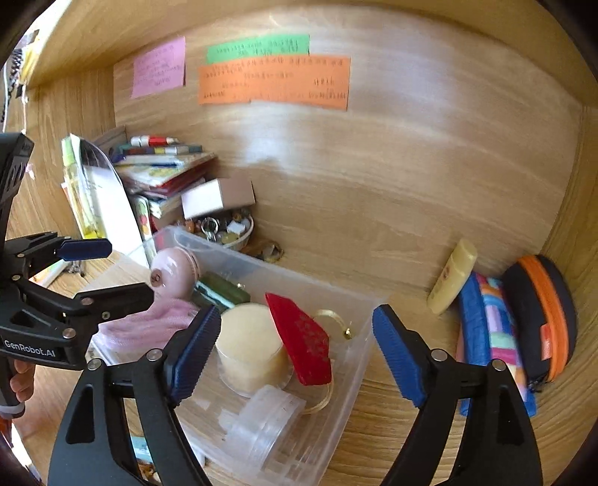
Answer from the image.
depth of pixel <152, 97>:
11in
sensor-to-pixel <386, 221> distance:
11in
camera depth of pixel <262, 236>:
14in
pixel <329, 317> camera range:
8in
pixel <358, 280> depth:
12in
